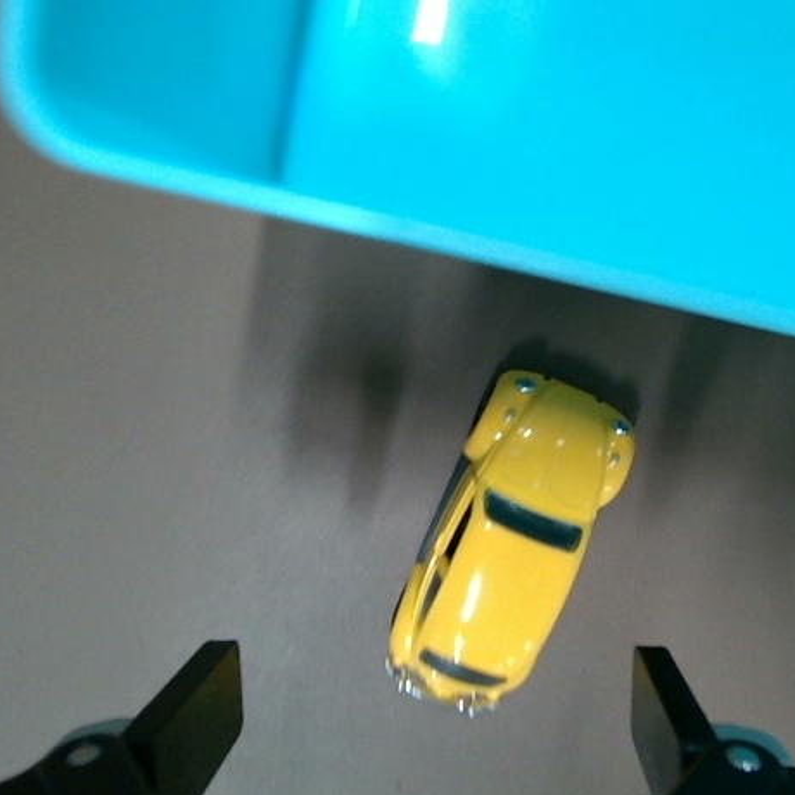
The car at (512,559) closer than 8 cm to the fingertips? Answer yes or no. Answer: Yes
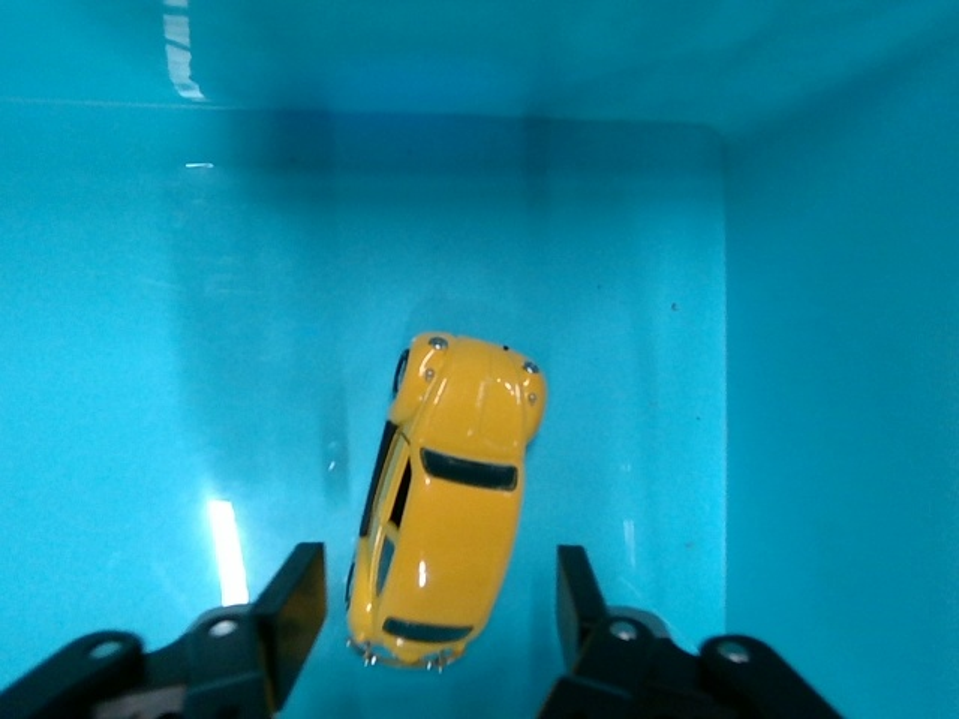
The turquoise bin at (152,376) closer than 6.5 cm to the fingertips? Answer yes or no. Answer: No
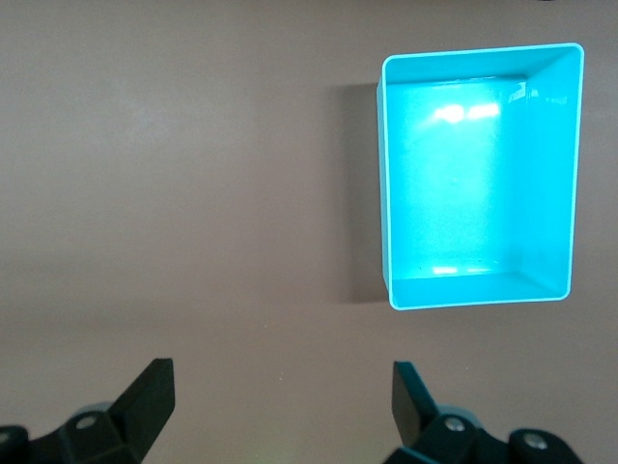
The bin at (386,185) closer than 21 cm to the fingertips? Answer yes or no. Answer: No
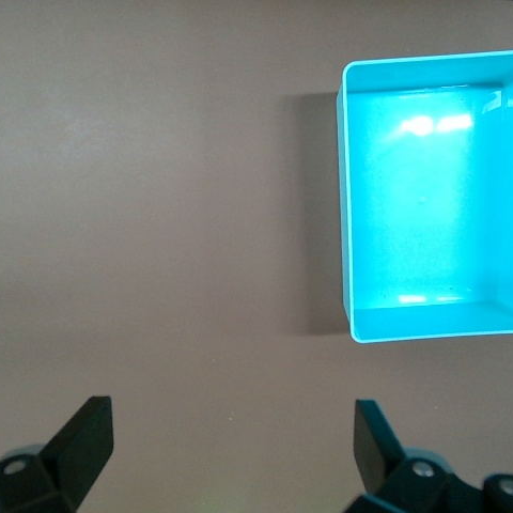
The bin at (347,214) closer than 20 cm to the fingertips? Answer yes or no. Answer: No
